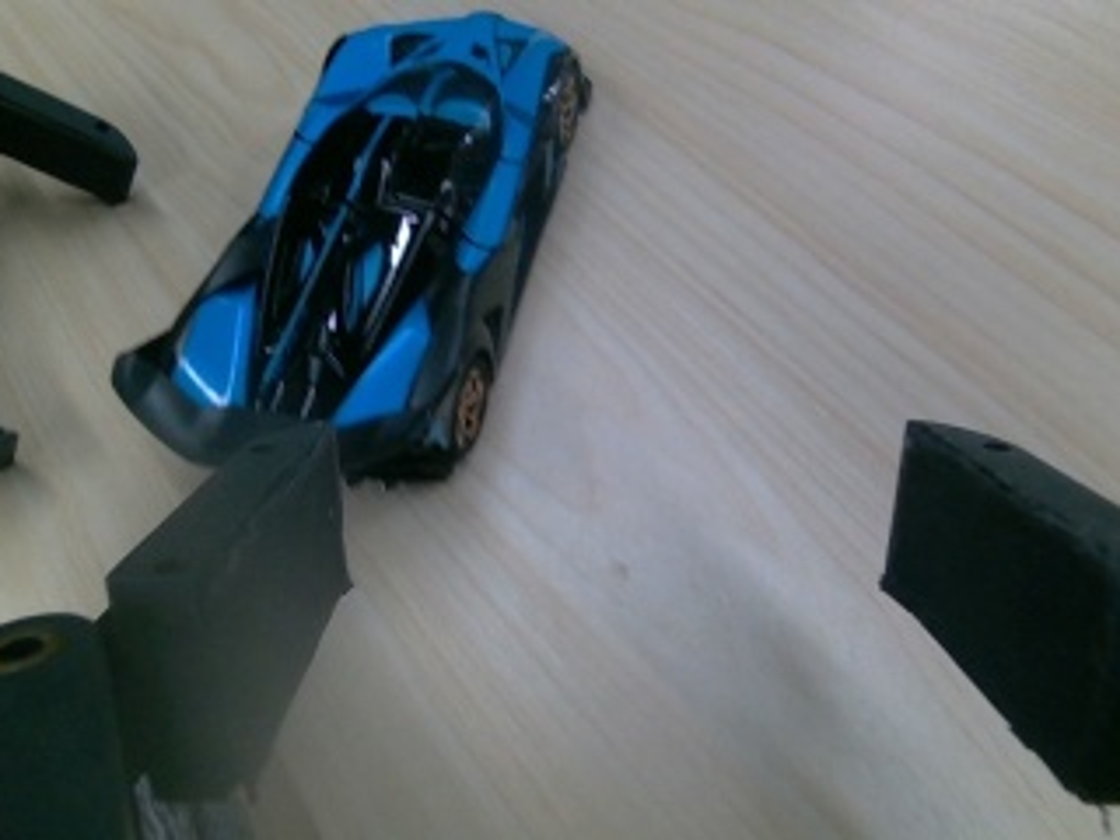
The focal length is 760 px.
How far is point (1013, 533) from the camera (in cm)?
7.7
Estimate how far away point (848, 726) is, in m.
0.135
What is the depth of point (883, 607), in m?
0.143
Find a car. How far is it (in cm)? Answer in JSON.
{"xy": [376, 246], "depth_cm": 16.2}
